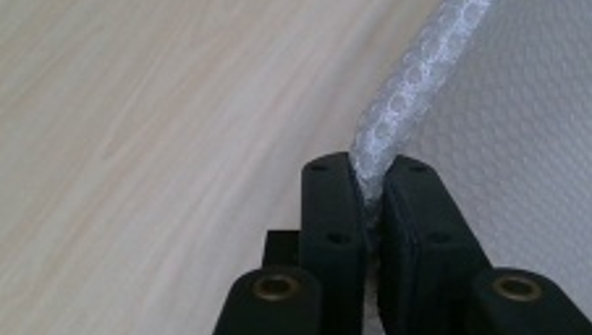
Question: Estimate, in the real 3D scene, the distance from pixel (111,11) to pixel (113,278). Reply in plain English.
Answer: 5.6 inches

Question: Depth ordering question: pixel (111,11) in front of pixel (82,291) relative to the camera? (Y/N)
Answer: N

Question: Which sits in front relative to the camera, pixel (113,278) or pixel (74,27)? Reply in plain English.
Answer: pixel (113,278)

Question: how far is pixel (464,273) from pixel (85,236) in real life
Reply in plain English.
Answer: roughly 9.5 inches

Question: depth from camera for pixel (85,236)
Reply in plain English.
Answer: Close to 11.1 inches.

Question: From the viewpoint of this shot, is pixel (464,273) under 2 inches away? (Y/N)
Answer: N

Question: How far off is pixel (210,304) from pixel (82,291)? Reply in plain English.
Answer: 2.5 inches or so.

